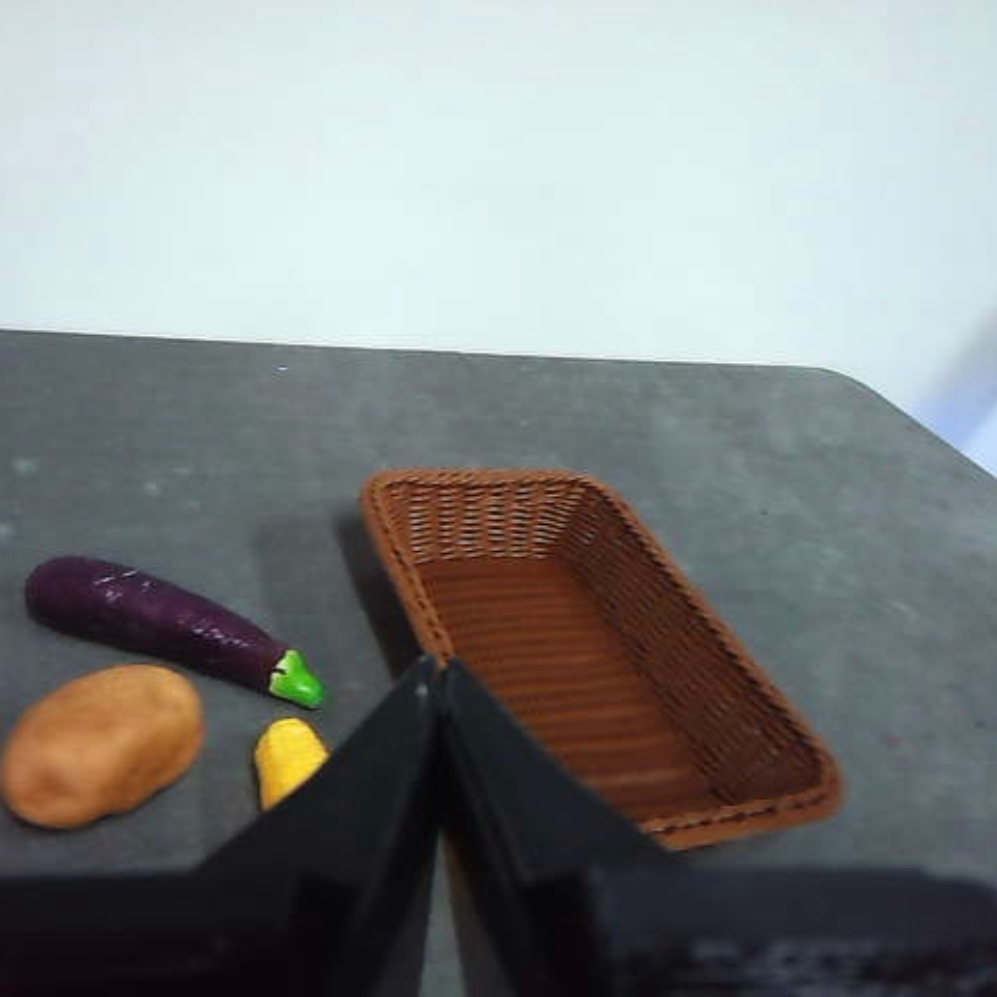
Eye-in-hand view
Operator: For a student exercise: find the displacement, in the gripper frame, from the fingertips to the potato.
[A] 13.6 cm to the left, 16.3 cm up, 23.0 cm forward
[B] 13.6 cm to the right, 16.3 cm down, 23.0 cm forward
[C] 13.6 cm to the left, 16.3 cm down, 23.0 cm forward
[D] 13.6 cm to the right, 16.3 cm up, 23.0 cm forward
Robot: C
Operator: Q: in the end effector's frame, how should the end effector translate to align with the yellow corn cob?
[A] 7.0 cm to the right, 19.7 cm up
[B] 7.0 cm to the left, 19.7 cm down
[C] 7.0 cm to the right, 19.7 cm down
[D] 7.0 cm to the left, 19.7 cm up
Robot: B
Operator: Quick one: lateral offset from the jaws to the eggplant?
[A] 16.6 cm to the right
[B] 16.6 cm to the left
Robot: B
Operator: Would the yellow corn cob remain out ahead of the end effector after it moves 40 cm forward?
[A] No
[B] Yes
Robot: A
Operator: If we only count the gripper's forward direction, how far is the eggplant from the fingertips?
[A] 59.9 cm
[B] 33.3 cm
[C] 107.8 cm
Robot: B
